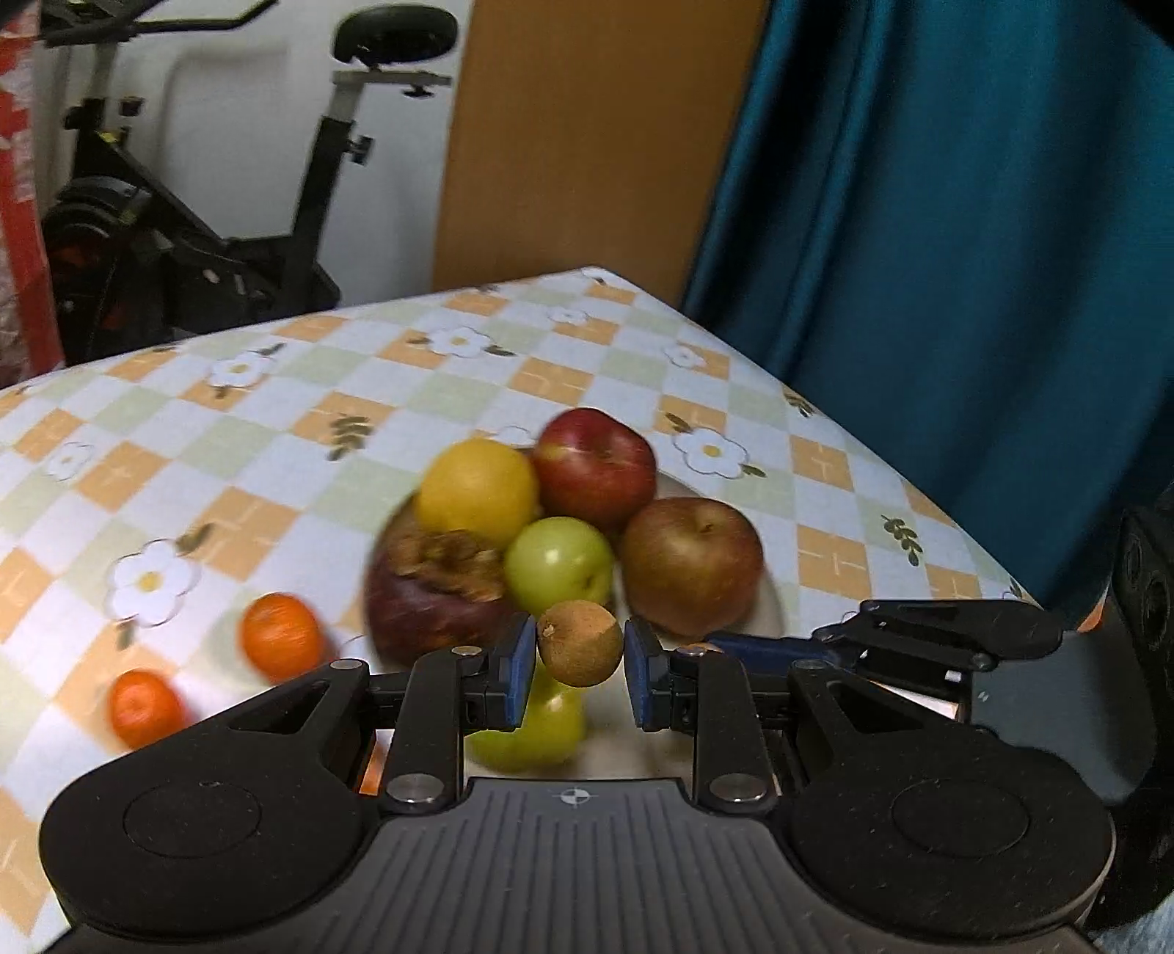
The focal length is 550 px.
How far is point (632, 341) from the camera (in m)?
0.48
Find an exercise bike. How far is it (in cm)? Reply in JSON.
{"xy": [140, 269], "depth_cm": 74.4}
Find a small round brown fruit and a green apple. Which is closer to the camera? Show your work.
Small round brown fruit: at (580, 641), depth ≈ 13.7 cm
Green apple: at (560, 558), depth ≈ 21.8 cm
Depths: 13.7 < 21.8
Answer: small round brown fruit
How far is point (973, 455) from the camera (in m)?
0.38
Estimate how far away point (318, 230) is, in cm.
81.0
